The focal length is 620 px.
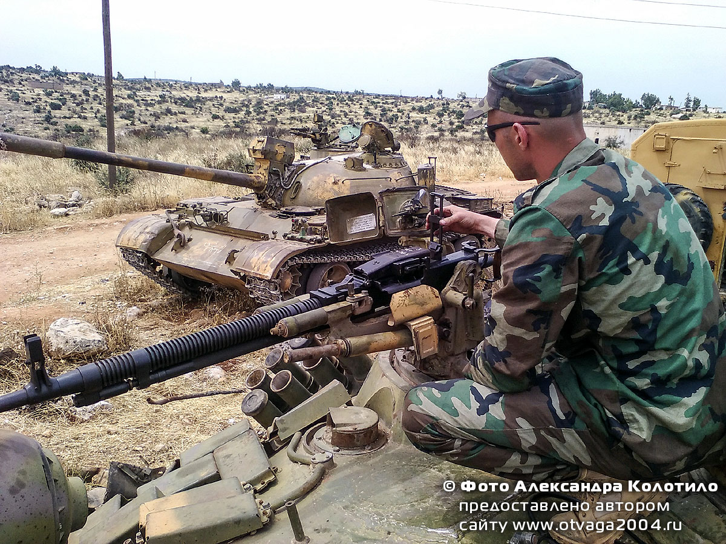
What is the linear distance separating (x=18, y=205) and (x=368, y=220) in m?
10.7

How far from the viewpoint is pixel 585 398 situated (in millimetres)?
2059

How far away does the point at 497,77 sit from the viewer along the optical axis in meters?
2.15

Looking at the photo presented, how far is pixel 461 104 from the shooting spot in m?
62.1

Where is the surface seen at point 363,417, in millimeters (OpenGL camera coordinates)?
(4, -660, -2822)

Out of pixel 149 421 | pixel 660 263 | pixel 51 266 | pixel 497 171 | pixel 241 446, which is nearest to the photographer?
pixel 660 263

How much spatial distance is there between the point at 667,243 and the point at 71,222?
14.0 meters

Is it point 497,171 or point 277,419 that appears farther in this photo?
point 497,171

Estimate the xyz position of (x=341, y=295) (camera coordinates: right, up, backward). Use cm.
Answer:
(-10, -11, -286)

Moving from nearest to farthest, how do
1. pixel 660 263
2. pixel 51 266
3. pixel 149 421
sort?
pixel 660 263, pixel 149 421, pixel 51 266

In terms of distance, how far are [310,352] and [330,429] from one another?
1.71 ft

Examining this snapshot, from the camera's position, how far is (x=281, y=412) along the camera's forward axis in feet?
10.8

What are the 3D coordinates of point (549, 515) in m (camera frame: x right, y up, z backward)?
(0.69, -0.91, -2.33)

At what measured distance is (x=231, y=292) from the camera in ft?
29.8

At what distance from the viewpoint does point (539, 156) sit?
2.17m

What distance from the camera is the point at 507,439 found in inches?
83.8

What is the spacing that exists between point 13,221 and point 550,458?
1365 cm

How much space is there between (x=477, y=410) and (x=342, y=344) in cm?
78

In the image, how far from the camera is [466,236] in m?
9.55

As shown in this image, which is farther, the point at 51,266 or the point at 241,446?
the point at 51,266

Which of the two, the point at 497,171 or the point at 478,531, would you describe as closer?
the point at 478,531

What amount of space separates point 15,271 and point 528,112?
10240 millimetres

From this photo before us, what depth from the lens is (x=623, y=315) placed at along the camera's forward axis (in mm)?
1942
